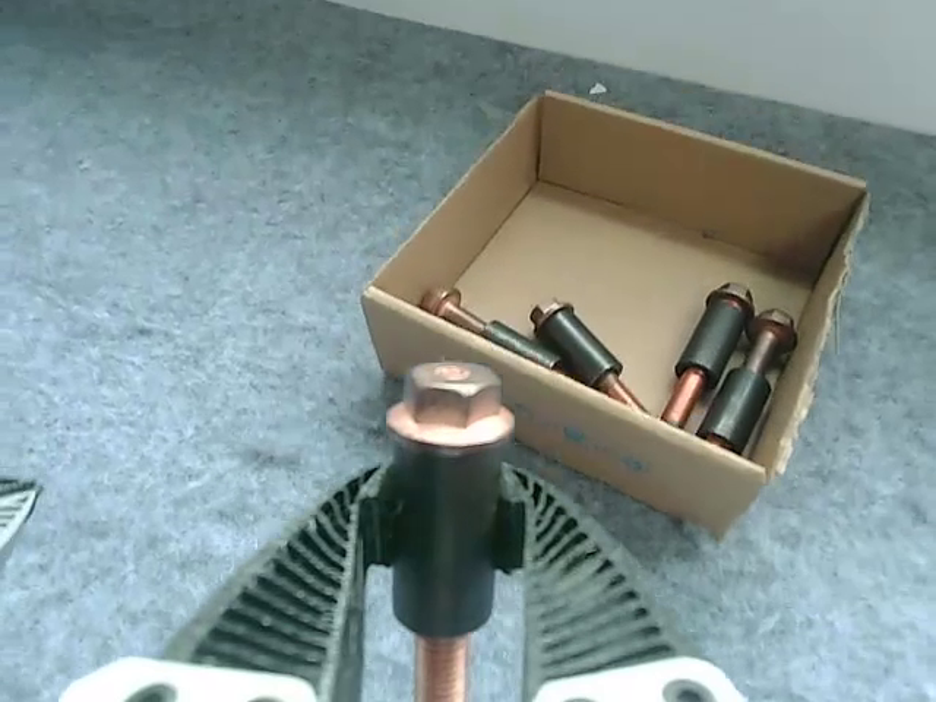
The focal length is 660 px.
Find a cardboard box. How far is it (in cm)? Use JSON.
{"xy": [616, 212], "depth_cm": 33.6}
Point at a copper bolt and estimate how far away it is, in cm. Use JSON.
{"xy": [440, 657], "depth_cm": 11.5}
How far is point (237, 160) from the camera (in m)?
0.377
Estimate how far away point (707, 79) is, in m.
0.405
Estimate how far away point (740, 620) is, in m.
0.220
